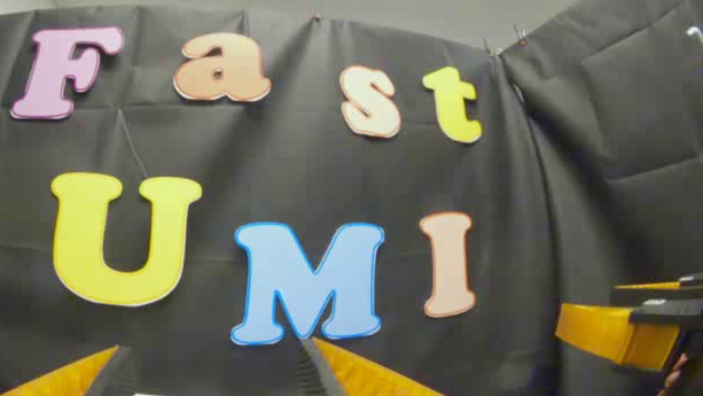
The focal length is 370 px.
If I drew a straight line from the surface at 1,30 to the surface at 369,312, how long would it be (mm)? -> 1384 mm
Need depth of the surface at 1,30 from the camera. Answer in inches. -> 23.5 in
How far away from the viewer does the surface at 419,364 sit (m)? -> 0.852 m
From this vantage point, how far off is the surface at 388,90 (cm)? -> 106.6 cm
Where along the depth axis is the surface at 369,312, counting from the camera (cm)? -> 82.7 cm
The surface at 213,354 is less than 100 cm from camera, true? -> yes
